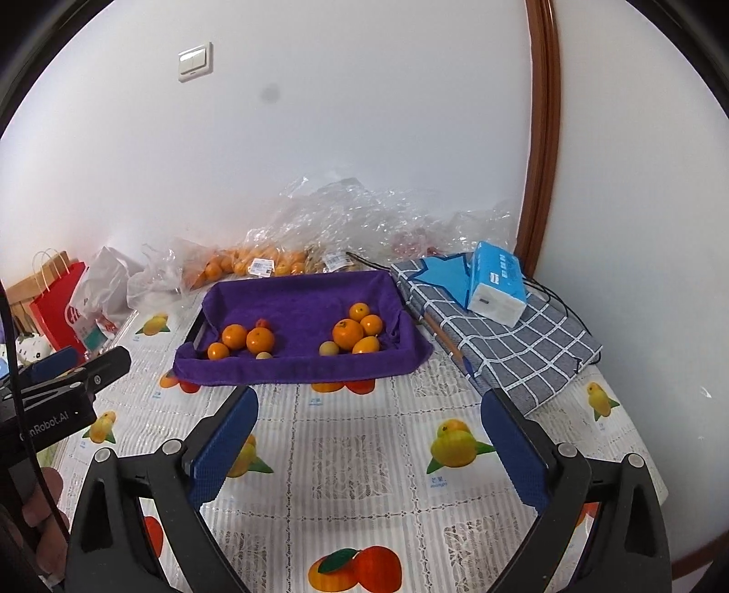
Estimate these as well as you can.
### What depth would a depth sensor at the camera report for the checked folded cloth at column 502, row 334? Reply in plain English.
Its depth is about 0.395 m.

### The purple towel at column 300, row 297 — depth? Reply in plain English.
Estimated at 0.495 m.

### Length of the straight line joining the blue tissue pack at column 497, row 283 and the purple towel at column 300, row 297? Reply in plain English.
My estimate is 0.336 m.

